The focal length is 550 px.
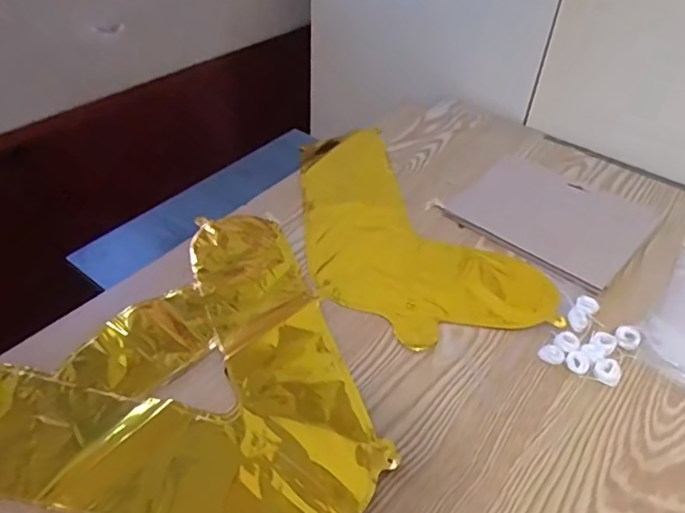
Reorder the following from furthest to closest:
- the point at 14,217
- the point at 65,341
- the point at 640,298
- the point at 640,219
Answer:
the point at 14,217 > the point at 640,219 > the point at 640,298 > the point at 65,341

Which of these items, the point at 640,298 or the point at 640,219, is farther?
the point at 640,219

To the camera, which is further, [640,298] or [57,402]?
[640,298]

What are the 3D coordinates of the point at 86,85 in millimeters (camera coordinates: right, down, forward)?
(-511, -342, 1060)

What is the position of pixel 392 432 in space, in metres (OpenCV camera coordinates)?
(0.040, 0.145, 0.454)

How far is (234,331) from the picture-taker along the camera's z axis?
51.1 centimetres

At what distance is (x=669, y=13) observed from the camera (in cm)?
68.0

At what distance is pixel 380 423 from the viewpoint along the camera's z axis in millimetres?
458

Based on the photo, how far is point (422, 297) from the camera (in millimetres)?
574

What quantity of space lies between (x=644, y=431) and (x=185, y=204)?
537mm

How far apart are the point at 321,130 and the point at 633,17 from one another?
69.4 centimetres

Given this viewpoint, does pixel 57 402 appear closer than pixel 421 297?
Yes

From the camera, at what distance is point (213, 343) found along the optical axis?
0.500 metres

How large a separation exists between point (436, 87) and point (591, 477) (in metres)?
1.105

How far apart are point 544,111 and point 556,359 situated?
449 mm

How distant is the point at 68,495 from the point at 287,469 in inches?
6.36

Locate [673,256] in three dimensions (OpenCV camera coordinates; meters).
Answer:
(0.365, 0.000, 0.640)

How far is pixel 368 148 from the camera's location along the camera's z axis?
0.772 metres

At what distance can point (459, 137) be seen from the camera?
32.12 inches

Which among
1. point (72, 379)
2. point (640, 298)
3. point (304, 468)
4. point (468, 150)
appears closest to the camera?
point (304, 468)

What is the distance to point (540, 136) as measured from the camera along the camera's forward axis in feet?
2.698

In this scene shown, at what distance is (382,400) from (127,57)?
0.932 m

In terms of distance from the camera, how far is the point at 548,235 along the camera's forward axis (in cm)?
66.0
